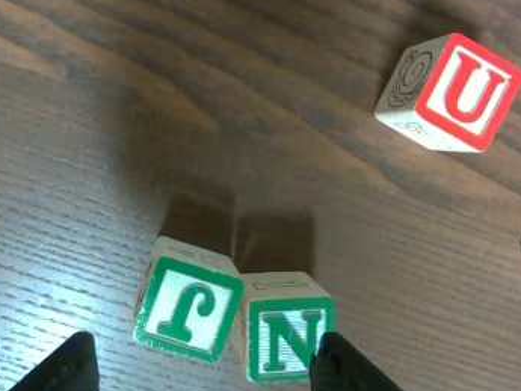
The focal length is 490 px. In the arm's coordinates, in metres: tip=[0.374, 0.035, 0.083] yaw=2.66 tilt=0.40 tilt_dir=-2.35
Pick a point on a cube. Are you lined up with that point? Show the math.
Cube: pixel (192, 287)
Going straight down, the gripper lands at: (174, 280)
Offset right in the picture ≈ 0.006 m
Offset up in the picture ≈ -0.003 m
Picture right, in the arm's axes = (cos(yaw), sin(yaw)) = (cos(2.66), sin(2.66)) = (-0.886, 0.463)
Picture up, in the arm's axes = (-sin(yaw), cos(yaw)) = (-0.463, -0.886)
Move = offset right × picture right + offset up × picture up = 0.006 × (-0.886, 0.463) + (-0.003) × (-0.463, -0.886) = (-0.004, 0.005) m
Goal = tip + move = (0.374, 0.035) + (-0.004, 0.005) = (0.370, 0.040) m
Distance to move = √((-0.004)² + 0.005²) = 0.006 m
Lined up (within 0.02 m)? 0.006 < 0.02, so yes
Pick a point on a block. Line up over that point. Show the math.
Block: pixel (455, 86)
Going straight down, the gripper lands at: (174, 280)
Offset right in the picture ≈ 0.092 m
Offset up in the picture ≈ 0.063 m
Picture right, in the arm's axes = (cos(yaw), sin(yaw)) = (cos(2.66), sin(2.66)) = (-0.886, 0.463)
Picture up, in the arm's axes = (-sin(yaw), cos(yaw)) = (-0.463, -0.886)
Move = offset right × picture right + offset up × picture up = 0.092 × (-0.886, 0.463) + 0.063 × (-0.463, -0.886) = (-0.111, -0.013) m
Goal = tip + move = (0.374, 0.035) + (-0.111, -0.013) = (0.263, 0.022) m
Distance to move = √((-0.111)² + (-0.013)²) = 0.112 m
Already lined up (within 0.02 m)? 0.112 ≥ 0.02, so no
